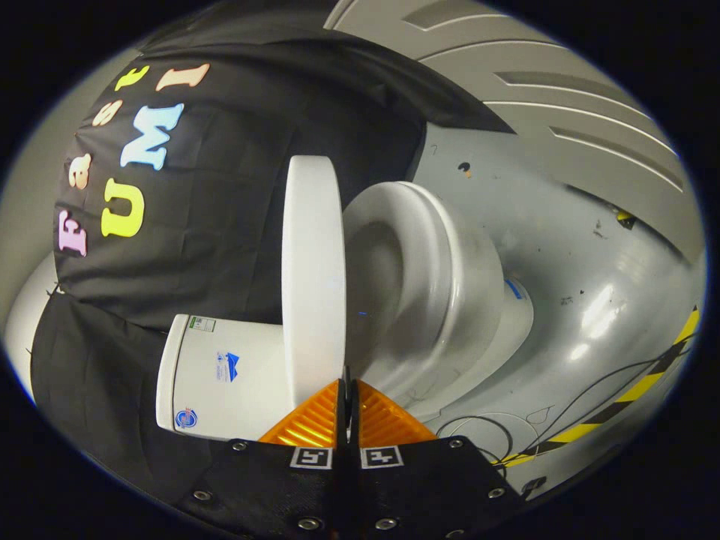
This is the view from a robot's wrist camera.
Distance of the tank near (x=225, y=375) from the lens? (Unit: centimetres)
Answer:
Looks like 40.9 centimetres.
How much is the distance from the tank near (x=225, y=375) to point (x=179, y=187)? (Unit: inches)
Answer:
They're about 38.2 inches apart.
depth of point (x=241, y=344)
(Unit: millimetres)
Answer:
I'd say 493 millimetres.
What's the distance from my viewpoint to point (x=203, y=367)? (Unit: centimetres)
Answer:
Roughly 40.1 centimetres from the viewpoint.
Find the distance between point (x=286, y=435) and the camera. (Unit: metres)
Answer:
Somewhere near 0.079 metres.
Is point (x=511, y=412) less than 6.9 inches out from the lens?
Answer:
no
